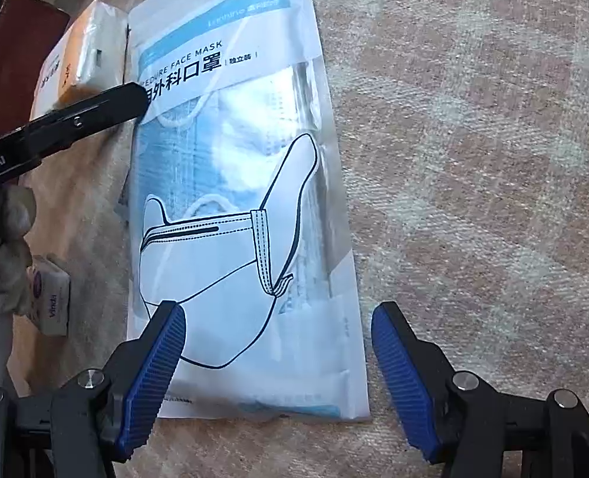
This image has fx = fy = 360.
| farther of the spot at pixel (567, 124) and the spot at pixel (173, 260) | the spot at pixel (173, 260) |
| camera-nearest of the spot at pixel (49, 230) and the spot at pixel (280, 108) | the spot at pixel (280, 108) |
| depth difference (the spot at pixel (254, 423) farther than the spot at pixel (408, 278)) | 29 millimeters |
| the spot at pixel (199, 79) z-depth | 154 millimeters |
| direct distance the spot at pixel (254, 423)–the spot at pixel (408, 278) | 94 millimeters |
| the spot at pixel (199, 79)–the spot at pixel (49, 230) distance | 232 millimeters |
